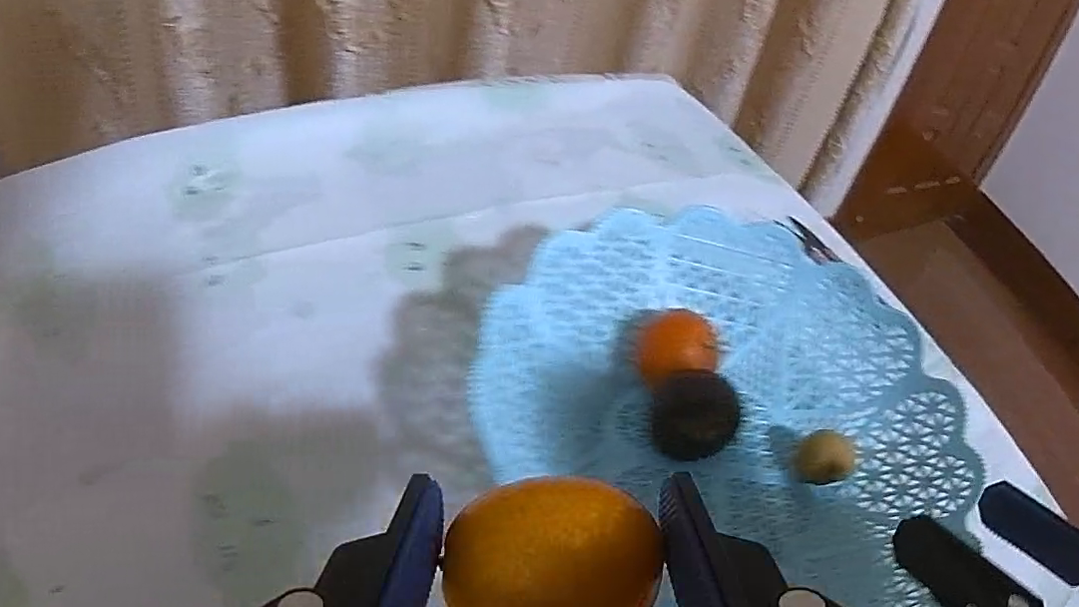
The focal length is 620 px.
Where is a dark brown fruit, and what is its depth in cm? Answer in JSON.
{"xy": [693, 404], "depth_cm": 23.3}
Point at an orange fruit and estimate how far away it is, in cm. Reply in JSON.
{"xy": [548, 567], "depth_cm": 10.3}
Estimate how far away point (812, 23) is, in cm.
71.8
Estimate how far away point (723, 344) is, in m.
0.288
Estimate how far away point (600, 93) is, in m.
0.445
